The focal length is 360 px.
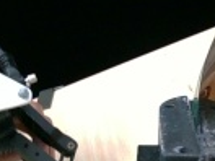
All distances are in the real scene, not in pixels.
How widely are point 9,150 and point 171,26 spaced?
0.91 m

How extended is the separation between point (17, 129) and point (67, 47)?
834mm

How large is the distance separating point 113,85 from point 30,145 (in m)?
0.22

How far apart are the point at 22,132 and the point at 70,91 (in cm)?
21.9

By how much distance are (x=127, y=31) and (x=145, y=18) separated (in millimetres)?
67

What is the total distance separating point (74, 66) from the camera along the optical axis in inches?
44.38

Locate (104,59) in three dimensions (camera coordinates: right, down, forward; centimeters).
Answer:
(-0.4, -6.5, 112.5)

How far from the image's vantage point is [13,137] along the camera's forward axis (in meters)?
0.26

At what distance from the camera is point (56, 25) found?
1.06 m

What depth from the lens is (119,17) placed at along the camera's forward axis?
1.07m

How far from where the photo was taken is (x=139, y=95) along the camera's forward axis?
1.426 feet

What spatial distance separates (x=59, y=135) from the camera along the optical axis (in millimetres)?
270

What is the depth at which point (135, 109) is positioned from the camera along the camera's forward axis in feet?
1.35

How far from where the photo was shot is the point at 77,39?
1.09 m

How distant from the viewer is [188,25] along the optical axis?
1102 mm

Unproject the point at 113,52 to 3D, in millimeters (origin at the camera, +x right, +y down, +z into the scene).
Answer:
(21, -85, 1118)

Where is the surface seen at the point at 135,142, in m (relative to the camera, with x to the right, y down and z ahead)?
(0.030, 0.065, 0.366)
